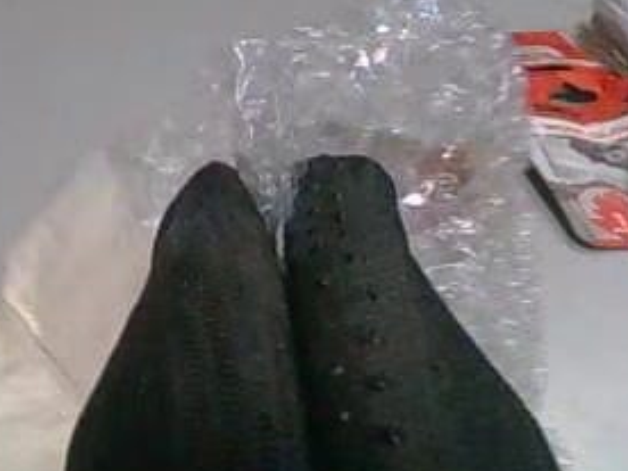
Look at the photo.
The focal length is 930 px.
- the surface at <362, 424> → the surface at <626, 94> length: 0.32 meters
- the surface at <215, 212> distance from viewpoint: 0.08 meters
- distance from camera to the surface at <403, 285>: 0.08 meters
